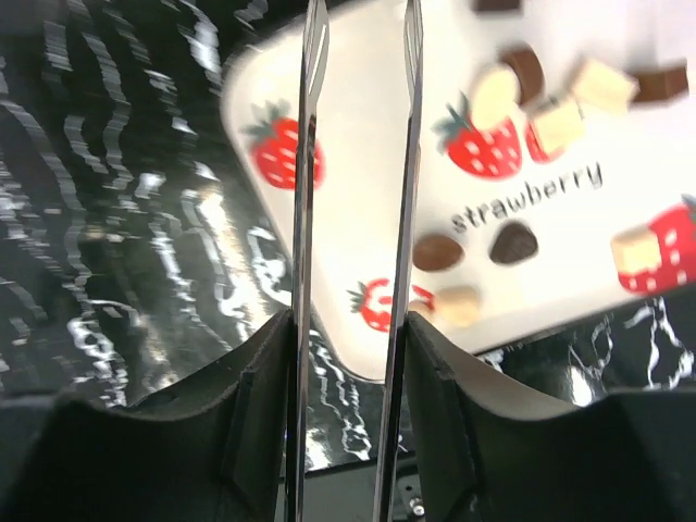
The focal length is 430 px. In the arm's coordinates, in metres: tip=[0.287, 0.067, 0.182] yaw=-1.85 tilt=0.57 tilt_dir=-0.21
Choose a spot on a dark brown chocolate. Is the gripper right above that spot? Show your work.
Dark brown chocolate: pixel (523, 60)
Where the gripper would land: (360, 222)
Offset right in the image ≈ 0.102 m
Offset up in the image ≈ 0.105 m
Image right, in the arm's axes = (cos(yaw), sin(yaw)) = (cos(-1.85), sin(-1.85)) = (-0.276, -0.961)
Image up, in the arm's axes = (-sin(yaw), cos(yaw)) = (0.961, -0.276)
Move = offset right · image right + offset up · image up = 0.102 · (-0.276, -0.961) + 0.105 · (0.961, -0.276) = (0.073, -0.127) m
New position = tip + move = (0.287, 0.067) + (0.073, -0.127) = (0.360, -0.060) m
Distance to move = √(0.073² + (-0.127)²) = 0.146 m
Lined up (within 0.02 m)? 0.146 ≥ 0.02, so no
